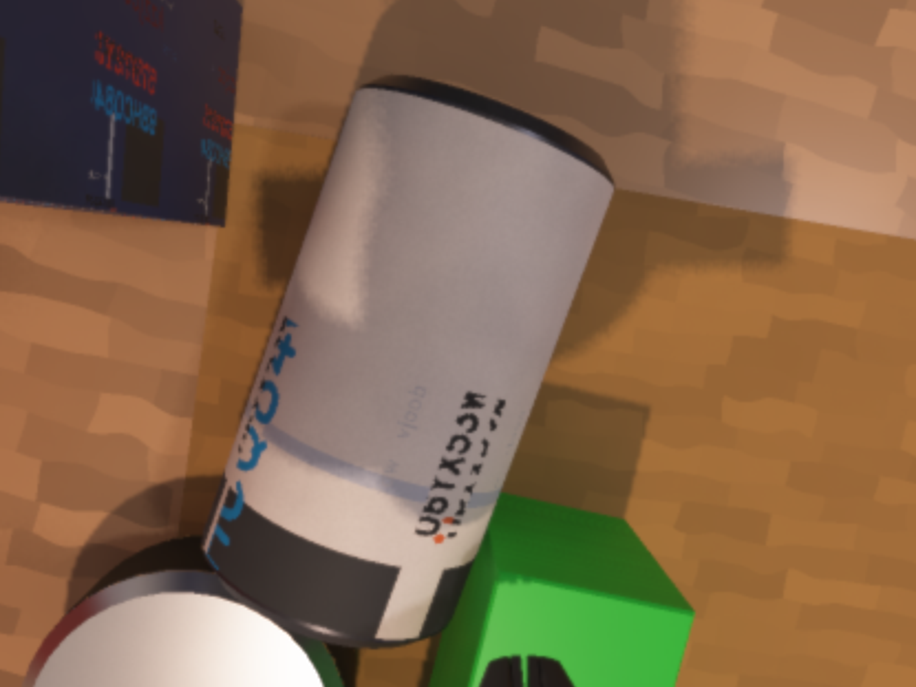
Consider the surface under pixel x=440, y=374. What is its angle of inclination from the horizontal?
13°
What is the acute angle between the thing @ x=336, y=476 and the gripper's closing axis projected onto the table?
69°
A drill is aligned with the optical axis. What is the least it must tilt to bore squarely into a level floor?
7°
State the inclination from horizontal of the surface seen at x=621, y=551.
90°
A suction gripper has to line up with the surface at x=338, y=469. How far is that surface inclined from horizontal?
12°
